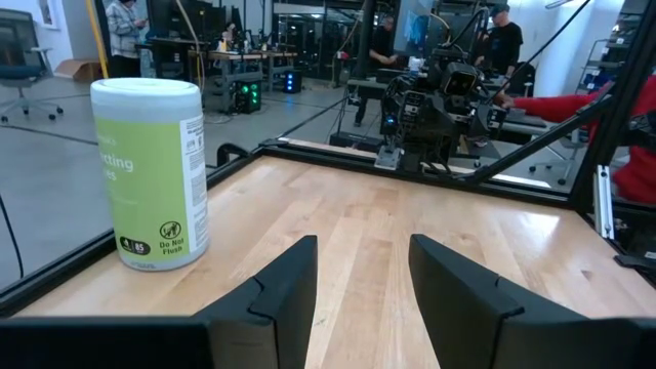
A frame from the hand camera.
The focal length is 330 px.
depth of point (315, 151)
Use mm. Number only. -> 863
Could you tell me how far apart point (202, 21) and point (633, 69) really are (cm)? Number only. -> 493.2
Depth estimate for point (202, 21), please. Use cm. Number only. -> 445.5
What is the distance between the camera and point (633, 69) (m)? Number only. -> 0.591
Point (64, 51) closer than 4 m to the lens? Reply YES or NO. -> NO.
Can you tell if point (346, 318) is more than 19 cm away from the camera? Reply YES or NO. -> YES.
